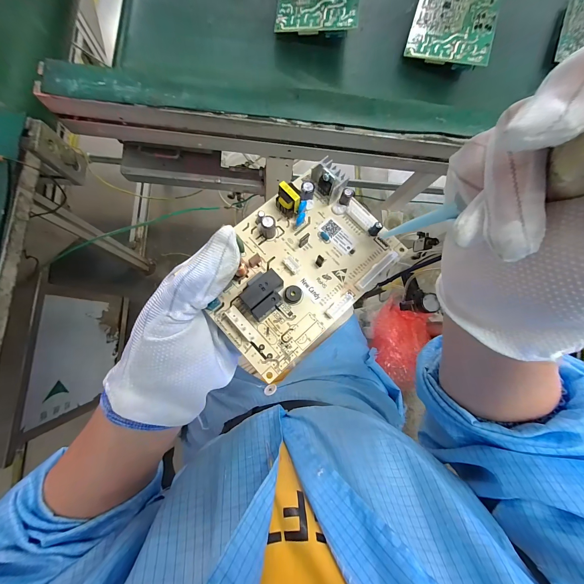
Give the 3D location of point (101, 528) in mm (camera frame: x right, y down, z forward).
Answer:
(-155, 193, 213)

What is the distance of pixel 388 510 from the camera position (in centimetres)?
16.7

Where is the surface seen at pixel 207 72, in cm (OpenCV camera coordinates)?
(-9.9, -25.7, 30.5)

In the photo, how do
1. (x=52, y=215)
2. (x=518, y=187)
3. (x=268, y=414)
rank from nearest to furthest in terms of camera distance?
(x=518, y=187)
(x=268, y=414)
(x=52, y=215)

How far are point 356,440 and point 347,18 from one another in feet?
1.495

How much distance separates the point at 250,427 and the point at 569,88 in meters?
0.255

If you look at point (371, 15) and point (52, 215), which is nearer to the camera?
point (371, 15)

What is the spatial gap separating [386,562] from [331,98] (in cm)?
41.4

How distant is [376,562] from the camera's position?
145 mm

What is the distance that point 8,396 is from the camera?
1.634 feet

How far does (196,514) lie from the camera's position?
17.5 cm

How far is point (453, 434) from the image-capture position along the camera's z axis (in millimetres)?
234

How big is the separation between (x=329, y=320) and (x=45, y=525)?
268mm

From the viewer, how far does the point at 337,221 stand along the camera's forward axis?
19.9cm

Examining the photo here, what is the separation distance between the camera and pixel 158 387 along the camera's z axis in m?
0.164

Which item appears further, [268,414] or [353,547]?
[268,414]

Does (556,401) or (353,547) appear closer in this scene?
(353,547)

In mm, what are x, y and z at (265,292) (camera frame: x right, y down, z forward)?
(-17, 0, 168)

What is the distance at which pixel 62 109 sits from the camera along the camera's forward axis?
0.305m

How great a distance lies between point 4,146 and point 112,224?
106.1 cm

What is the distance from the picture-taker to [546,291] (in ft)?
0.332

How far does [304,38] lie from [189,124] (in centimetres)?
18.6

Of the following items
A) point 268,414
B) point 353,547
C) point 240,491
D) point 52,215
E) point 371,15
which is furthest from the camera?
point 52,215
